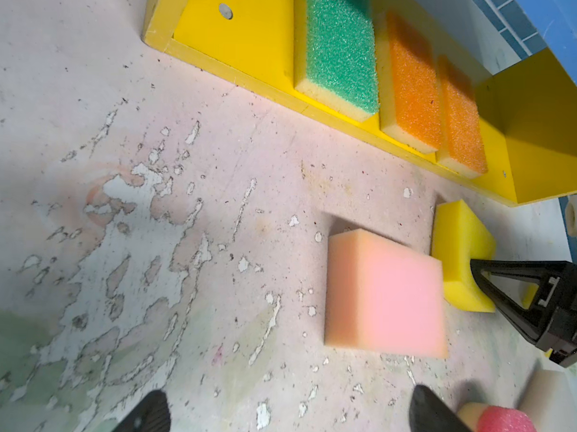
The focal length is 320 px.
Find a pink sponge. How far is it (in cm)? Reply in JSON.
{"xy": [502, 426], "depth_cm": 26.0}
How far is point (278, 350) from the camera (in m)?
0.192
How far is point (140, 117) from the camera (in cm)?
17.0
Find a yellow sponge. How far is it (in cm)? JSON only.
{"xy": [460, 239], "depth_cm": 29.9}
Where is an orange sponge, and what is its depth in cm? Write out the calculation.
Location: (407, 76)
Edges: (403, 20), (412, 147)
Size in pixels = sqrt((412 - 403)^2 + (147 - 20)^2) = 127 px
Real size: about 11.5 cm
Depth = focal length * real size / size in pixels = 320 * 11.5 / 127 = 29.0 cm
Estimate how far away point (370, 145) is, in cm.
28.8
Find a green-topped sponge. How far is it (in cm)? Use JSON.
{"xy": [334, 29], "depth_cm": 23.3}
